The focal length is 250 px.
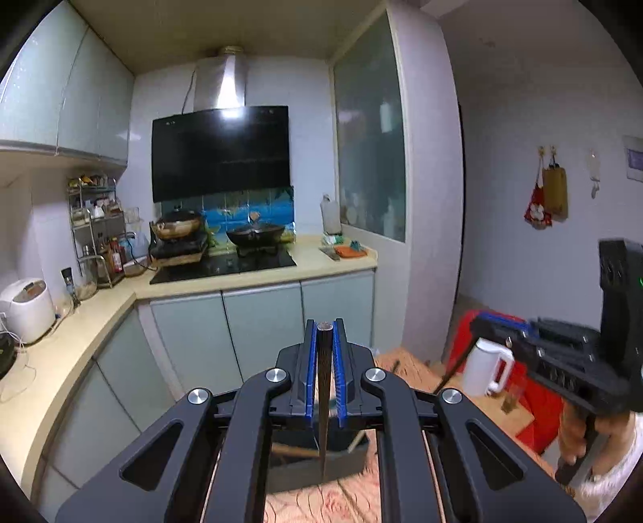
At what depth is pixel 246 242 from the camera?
1.191 meters

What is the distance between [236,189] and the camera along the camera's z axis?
1.336 metres

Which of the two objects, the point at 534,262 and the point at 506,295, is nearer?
the point at 534,262

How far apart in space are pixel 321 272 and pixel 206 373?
0.805m

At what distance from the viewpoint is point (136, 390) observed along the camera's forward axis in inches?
28.31

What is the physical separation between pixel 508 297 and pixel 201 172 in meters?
2.519

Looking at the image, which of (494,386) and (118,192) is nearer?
(494,386)

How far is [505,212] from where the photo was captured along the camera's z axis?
1635mm

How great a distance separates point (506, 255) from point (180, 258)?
2361mm

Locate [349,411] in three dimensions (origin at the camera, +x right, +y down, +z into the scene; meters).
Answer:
(0.008, 0.043, 0.065)

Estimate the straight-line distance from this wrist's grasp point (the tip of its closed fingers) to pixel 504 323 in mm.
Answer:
143

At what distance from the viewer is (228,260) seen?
4.212 feet

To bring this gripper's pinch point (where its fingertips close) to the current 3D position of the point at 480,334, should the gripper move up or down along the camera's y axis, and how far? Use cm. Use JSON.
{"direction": "down", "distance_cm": 1.9}

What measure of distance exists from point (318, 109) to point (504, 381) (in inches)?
71.04

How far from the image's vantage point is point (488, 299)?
194.6cm

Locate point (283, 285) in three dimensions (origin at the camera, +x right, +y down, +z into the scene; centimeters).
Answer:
(-17.0, 8.2, 111.6)

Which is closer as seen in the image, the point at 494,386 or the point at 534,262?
the point at 494,386

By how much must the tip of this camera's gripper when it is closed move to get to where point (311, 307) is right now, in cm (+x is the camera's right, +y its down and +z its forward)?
(-4.5, 16.4, 106.1)

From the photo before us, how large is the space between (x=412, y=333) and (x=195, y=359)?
1.072 metres

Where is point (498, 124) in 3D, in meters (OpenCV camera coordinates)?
(1.509, -1.208, 1.441)

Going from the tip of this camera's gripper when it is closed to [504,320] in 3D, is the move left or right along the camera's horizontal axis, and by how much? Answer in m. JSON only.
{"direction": "right", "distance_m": 0.146}

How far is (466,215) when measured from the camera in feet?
6.775

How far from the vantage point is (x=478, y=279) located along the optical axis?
2.041 metres

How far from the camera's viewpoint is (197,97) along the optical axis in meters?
1.109

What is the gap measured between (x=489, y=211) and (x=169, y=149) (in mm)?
2481

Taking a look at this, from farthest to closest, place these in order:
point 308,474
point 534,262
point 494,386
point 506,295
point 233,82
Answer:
point 506,295 → point 534,262 → point 233,82 → point 494,386 → point 308,474

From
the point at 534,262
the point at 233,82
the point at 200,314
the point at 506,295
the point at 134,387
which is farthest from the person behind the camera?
the point at 506,295
